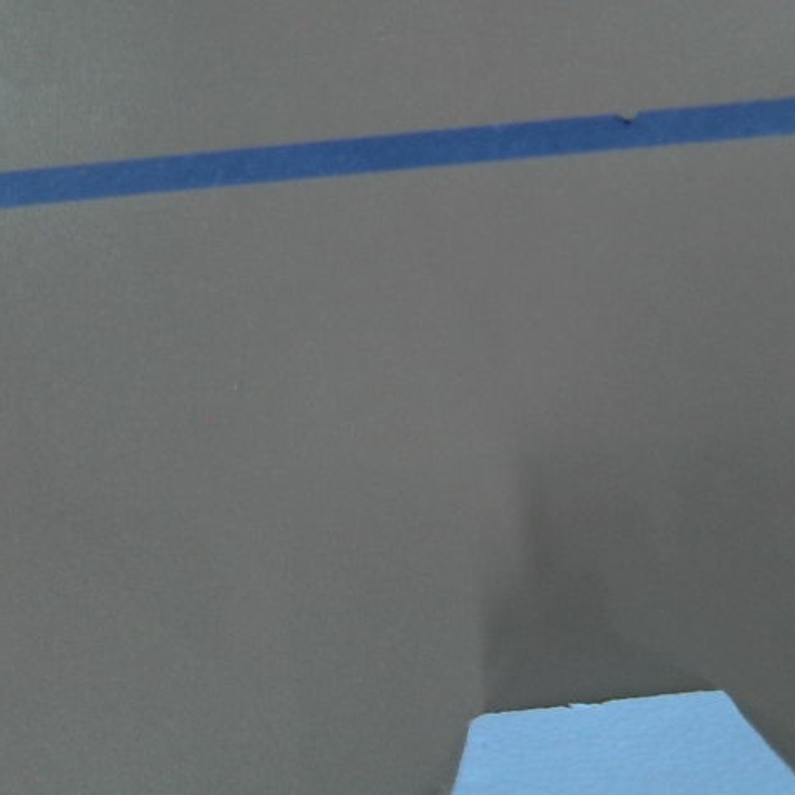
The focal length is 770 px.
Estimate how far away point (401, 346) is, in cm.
20.2
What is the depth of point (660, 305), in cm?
20.1
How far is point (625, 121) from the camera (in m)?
0.21
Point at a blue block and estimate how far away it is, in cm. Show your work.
Position in the image: (688, 744)
Opposite edges: (467, 742), (764, 742)
Apparent size = 764 - 467 = 297 px
True size ~ 6.4 cm
Depth = focal length * true size / apparent size = 770 * 6.4 / 297 = 16.6 cm
